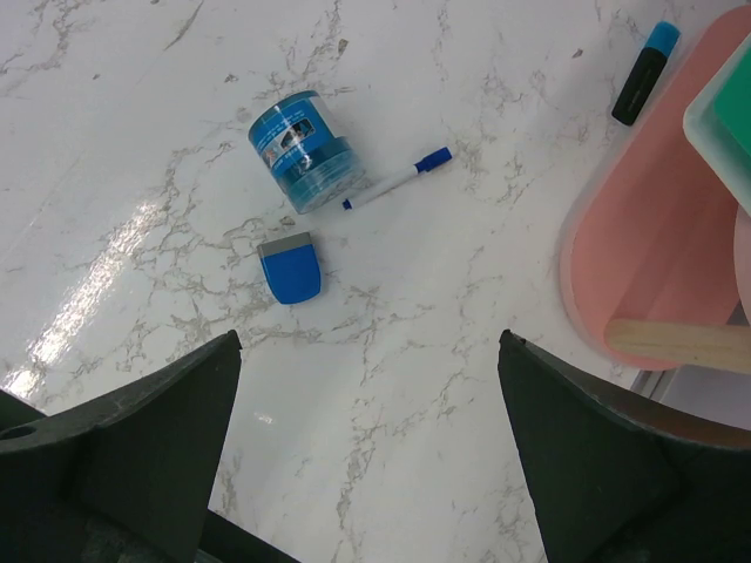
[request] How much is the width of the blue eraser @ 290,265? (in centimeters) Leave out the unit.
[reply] 4.3
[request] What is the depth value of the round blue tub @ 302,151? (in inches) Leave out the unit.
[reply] 12.9
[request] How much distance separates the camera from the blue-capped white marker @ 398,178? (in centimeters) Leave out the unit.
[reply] 40.0
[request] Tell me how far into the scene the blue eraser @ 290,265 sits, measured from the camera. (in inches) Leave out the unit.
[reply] 14.2
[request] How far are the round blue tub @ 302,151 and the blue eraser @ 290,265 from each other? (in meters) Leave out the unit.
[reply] 0.088
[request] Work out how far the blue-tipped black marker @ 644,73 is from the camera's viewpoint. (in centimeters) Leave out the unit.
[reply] 43.8
